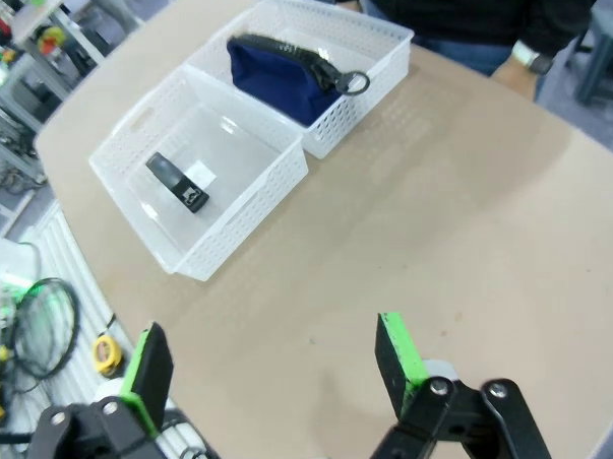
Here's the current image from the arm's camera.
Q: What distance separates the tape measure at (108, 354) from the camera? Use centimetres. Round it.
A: 49 centimetres
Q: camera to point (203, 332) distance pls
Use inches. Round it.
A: 17 inches
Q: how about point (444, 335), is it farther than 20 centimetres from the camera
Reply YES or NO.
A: YES
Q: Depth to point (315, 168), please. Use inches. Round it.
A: 19 inches
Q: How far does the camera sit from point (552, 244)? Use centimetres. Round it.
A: 34 centimetres
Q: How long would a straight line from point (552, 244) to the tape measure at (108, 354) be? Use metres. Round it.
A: 0.62 metres
